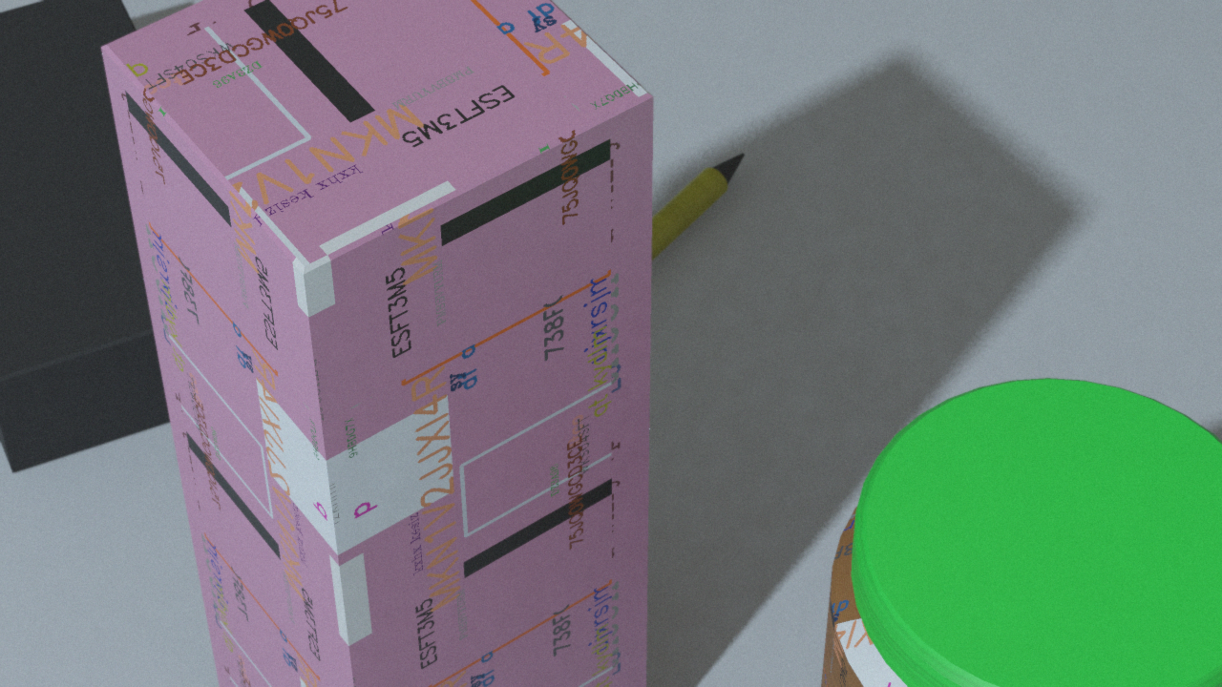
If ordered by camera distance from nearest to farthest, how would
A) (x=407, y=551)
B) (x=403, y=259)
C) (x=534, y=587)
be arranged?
1. (x=403, y=259)
2. (x=407, y=551)
3. (x=534, y=587)

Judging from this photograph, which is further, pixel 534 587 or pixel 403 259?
pixel 534 587

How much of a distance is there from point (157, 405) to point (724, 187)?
0.17 m

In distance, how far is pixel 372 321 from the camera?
508 mm

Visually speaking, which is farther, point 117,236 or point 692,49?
point 692,49

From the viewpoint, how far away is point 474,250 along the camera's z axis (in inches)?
20.21

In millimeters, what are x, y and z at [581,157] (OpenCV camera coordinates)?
(-5, -33, 515)

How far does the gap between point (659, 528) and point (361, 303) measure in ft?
0.76

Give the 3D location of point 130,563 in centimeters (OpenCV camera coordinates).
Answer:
(-12.0, 5.5, 71.3)

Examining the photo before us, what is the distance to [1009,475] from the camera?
0.54 meters

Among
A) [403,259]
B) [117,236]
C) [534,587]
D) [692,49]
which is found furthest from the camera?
[692,49]

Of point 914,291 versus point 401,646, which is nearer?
point 401,646

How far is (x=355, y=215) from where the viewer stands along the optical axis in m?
0.50

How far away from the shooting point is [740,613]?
0.70 metres

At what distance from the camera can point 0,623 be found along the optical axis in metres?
0.70

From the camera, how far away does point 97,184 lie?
749 millimetres

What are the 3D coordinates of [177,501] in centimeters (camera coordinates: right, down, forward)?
(-11.0, 4.0, 72.6)

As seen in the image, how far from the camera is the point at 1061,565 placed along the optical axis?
52.4cm

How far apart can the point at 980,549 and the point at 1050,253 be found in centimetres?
26.9

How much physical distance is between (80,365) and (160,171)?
19.4 cm

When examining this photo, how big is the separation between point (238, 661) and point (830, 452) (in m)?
0.17

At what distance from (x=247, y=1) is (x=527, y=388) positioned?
9.1 cm

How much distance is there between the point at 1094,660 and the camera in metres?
0.51
